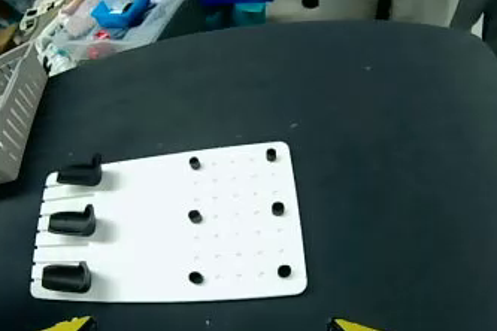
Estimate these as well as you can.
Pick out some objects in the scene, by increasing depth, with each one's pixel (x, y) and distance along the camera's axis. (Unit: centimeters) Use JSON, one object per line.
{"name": "black plastic hook", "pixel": [75, 279], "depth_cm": 27.9}
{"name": "black plastic hook", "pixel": [82, 224], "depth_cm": 30.1}
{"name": "white pegboard", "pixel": [206, 224], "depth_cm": 30.8}
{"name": "black plastic hook", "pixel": [91, 173], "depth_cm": 32.5}

